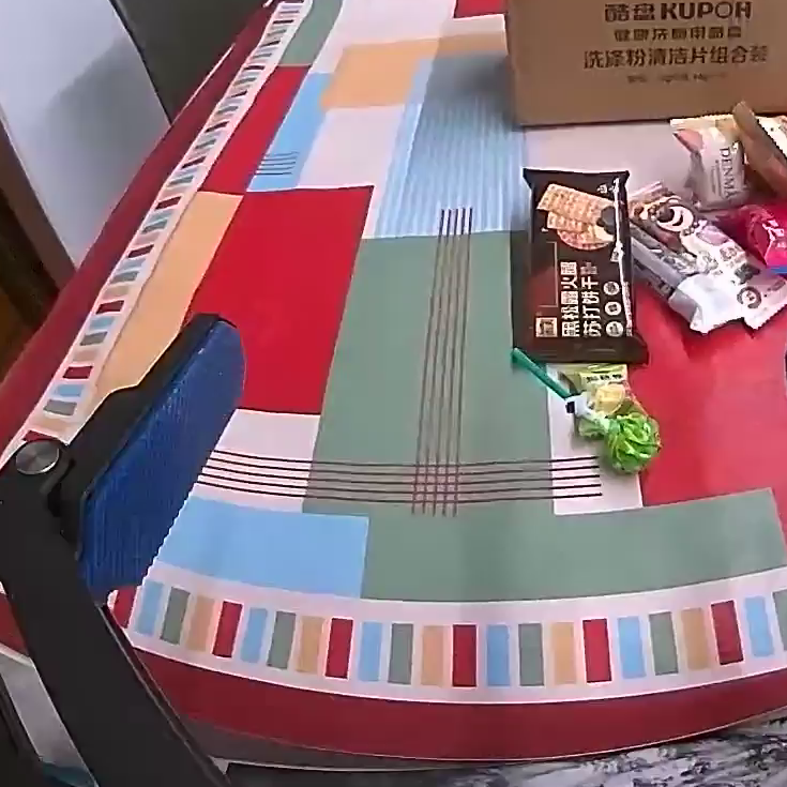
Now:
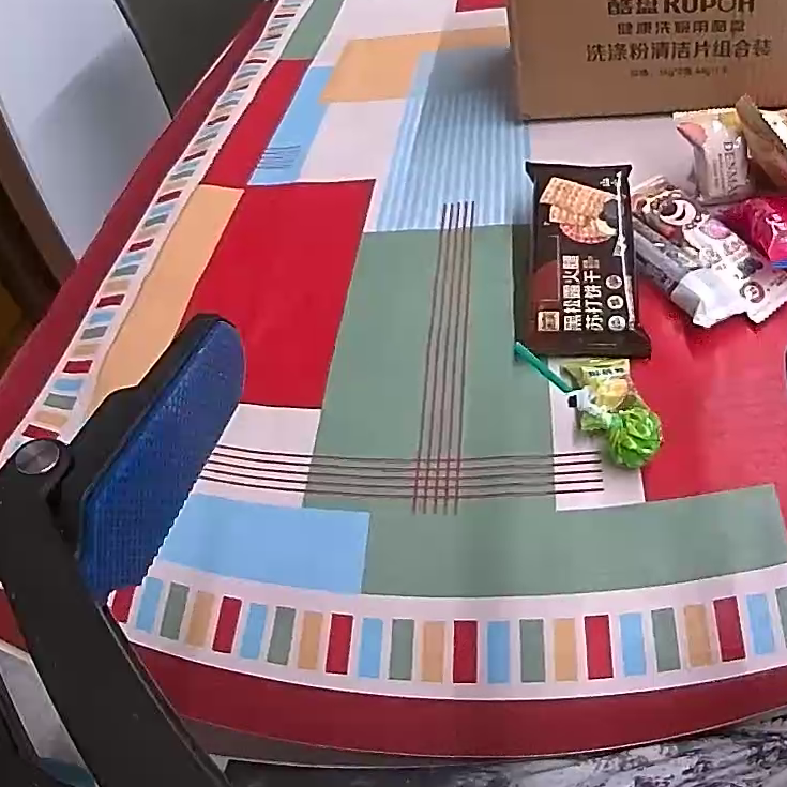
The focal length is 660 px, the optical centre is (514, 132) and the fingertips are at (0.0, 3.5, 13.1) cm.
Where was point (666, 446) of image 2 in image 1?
[663, 450]
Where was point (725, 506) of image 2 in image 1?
[723, 510]
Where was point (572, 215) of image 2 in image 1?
[570, 222]
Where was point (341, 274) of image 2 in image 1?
[339, 280]
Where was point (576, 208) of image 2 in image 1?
[574, 214]
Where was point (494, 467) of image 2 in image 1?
[492, 472]
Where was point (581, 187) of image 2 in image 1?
[579, 194]
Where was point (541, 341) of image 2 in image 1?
[539, 347]
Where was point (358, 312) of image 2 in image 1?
[357, 317]
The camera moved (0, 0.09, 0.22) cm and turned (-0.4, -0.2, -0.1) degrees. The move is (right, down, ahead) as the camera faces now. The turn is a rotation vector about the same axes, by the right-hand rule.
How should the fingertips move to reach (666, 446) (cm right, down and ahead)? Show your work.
Same point in image 1: (663, 450)
Lens distortion: too large to triangulate
Depth: about 25.9 cm
Right of the camera: about 6.6 cm
Down from the camera: about 13.7 cm
Offset = (right, down, depth) - fingertips = (6.6, 13.7, 25.9) - (0.0, 3.5, 13.1) = (6.6, 10.2, 12.8) cm
Between the fingers? no
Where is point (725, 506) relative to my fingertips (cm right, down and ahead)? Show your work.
Same point in image 1: (723, 510)
Lens distortion: too large to triangulate
Depth: about 22.8 cm
Right of the camera: about 8.6 cm
Down from the camera: about 15.3 cm
Offset = (right, down, depth) - fingertips = (8.6, 15.3, 22.8) - (0.0, 3.5, 13.1) = (8.6, 11.8, 9.7) cm
Between the fingers? no
